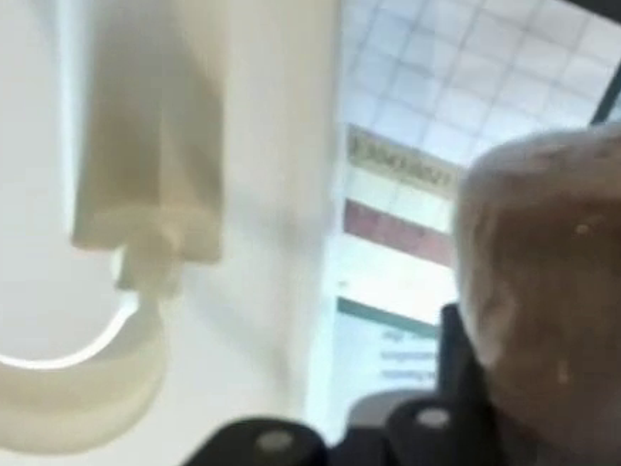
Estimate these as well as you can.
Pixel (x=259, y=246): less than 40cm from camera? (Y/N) Y
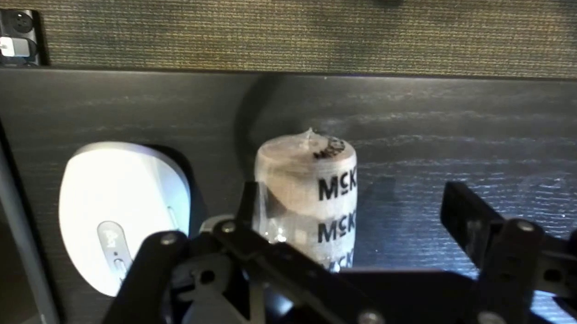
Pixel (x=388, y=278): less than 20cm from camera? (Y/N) Y
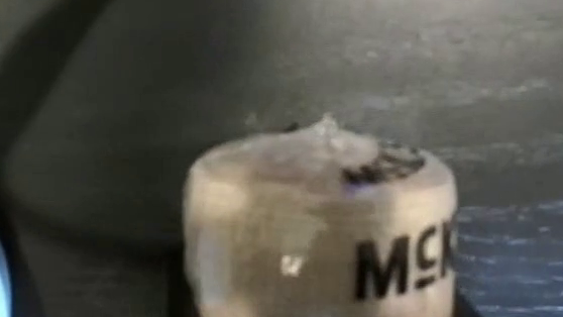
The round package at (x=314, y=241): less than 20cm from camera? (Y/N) Y
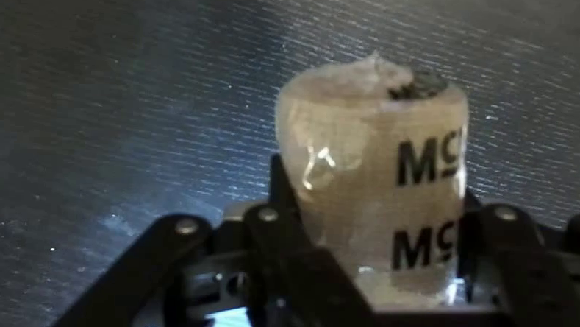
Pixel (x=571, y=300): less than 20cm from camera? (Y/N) Y
